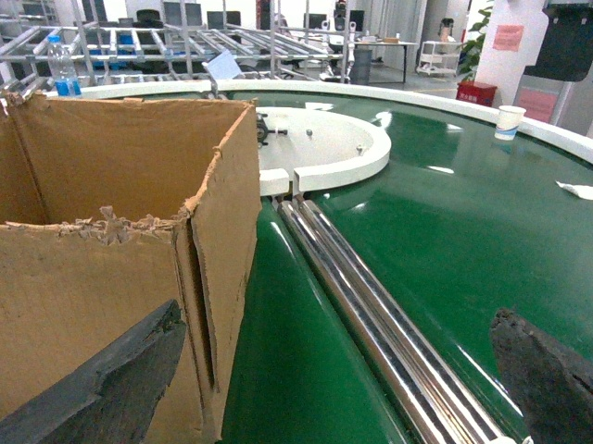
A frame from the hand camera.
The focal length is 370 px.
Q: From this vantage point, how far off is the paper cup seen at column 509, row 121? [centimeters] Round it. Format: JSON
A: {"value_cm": 107}
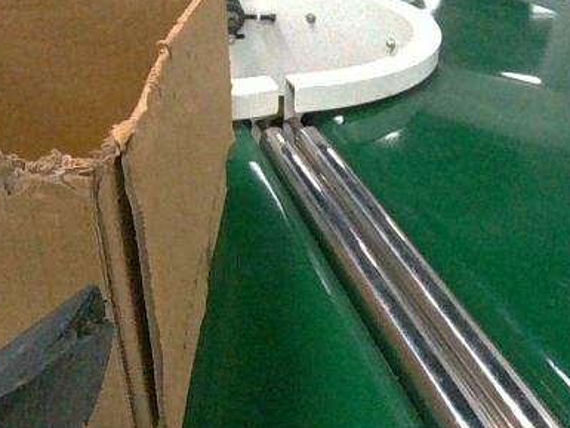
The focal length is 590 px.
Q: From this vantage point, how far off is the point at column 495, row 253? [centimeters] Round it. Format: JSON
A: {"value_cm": 50}
